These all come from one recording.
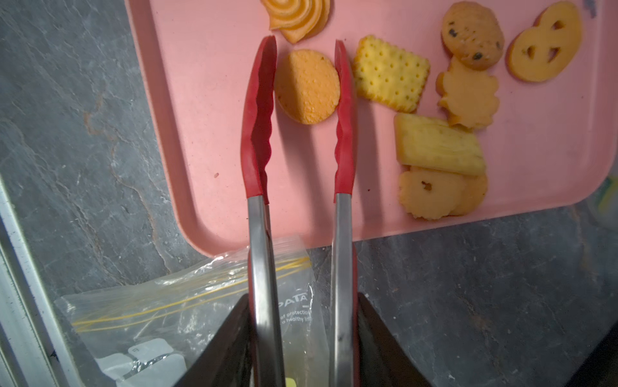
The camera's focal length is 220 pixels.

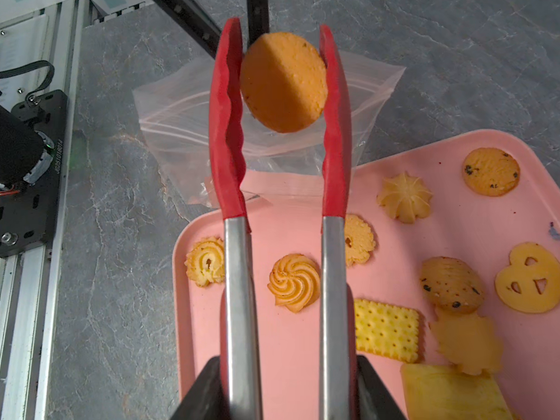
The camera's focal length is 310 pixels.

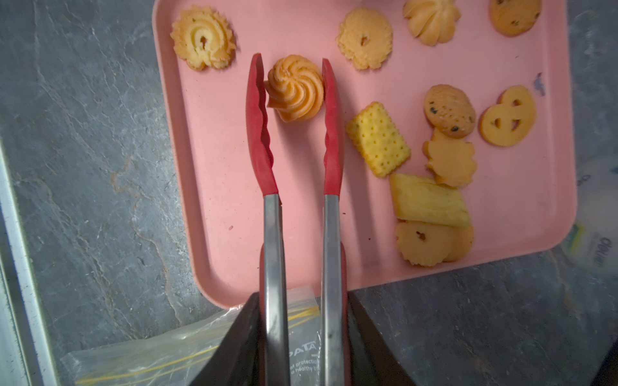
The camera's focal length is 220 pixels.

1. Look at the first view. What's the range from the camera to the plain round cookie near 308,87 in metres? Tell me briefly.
Its depth is about 0.137m.
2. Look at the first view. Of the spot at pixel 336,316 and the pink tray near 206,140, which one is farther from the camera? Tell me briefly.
The pink tray near 206,140 is further.
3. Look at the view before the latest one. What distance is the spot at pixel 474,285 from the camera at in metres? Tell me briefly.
It's roughly 0.211m from the lens.
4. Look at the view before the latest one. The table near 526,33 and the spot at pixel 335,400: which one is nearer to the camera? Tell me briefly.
The spot at pixel 335,400, it seems.
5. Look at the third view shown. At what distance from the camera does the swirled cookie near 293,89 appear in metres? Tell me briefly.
It's roughly 0.141m from the lens.
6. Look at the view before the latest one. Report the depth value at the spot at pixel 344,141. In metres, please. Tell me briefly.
It's about 0.098m away.
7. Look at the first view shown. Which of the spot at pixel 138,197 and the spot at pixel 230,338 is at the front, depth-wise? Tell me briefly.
The spot at pixel 230,338 is in front.
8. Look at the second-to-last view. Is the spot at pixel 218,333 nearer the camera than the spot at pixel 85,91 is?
yep
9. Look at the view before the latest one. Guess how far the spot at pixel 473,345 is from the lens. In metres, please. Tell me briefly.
That's 0.194m.
